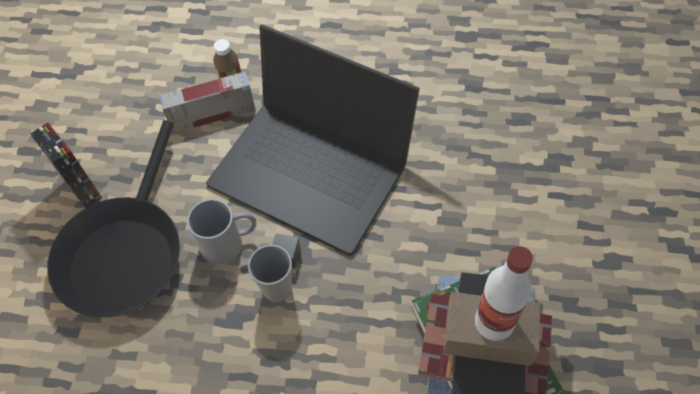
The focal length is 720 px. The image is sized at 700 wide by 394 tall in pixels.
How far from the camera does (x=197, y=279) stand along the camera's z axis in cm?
132.8

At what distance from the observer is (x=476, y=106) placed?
4.922ft

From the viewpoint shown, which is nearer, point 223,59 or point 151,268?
point 151,268

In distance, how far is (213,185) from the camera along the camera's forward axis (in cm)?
141.3

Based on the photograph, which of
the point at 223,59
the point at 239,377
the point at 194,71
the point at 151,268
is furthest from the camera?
the point at 194,71

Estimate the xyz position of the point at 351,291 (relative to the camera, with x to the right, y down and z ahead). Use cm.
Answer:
(0.2, 17.1, 130.5)

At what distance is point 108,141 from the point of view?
1488 millimetres

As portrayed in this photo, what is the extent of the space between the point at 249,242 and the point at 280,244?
81 mm

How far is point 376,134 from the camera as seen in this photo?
139.7 cm

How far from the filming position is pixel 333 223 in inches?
53.64

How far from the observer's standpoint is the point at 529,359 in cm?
110.2

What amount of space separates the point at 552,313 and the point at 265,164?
61.1 centimetres

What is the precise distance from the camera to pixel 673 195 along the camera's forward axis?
138.1 cm

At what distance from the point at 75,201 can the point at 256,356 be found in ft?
1.612

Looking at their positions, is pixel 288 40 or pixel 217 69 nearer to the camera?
pixel 288 40

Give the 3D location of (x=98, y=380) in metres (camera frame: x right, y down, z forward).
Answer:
(-0.431, 0.314, 1.240)

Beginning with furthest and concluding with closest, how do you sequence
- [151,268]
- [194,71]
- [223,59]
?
[194,71] → [223,59] → [151,268]

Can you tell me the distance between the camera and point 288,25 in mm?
1630

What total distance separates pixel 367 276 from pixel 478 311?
0.305 metres

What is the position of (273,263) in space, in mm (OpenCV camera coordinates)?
(-135, 119, 1285)

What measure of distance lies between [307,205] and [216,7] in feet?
1.895

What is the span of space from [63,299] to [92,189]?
225 millimetres
